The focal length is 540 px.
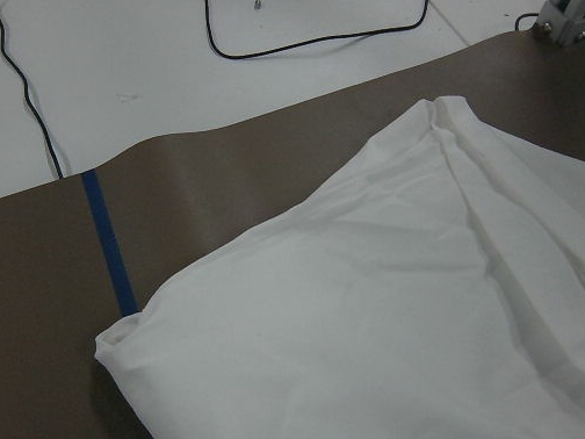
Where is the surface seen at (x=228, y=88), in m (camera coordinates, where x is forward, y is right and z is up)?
(0.564, -0.067, 0.135)

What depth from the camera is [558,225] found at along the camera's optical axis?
0.352 m

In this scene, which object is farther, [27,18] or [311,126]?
[27,18]

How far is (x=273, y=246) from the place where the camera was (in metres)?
0.332

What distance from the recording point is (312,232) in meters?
0.343

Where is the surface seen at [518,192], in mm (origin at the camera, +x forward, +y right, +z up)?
(364, 148, 18)

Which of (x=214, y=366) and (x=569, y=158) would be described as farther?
(x=569, y=158)

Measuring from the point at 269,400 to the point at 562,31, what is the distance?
35.6cm

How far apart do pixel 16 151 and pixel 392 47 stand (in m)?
0.406

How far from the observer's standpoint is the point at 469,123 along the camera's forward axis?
15.25 inches

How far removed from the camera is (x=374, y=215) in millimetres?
353

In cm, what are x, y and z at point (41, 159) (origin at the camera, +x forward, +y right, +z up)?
(50.8, -24.0, 5.7)

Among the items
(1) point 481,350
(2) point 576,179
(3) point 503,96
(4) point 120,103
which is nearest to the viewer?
(1) point 481,350

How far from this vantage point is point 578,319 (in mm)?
317

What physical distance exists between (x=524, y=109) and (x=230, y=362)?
0.924ft

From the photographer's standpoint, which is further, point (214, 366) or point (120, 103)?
point (120, 103)

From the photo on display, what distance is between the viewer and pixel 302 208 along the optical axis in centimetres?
34.4

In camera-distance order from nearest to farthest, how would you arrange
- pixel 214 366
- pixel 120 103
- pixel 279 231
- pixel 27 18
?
1. pixel 214 366
2. pixel 279 231
3. pixel 120 103
4. pixel 27 18

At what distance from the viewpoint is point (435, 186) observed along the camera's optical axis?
0.367 metres

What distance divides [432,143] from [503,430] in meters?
0.194

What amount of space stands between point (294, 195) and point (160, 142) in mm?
103

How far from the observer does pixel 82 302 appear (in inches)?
12.52

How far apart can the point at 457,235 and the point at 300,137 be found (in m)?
0.128
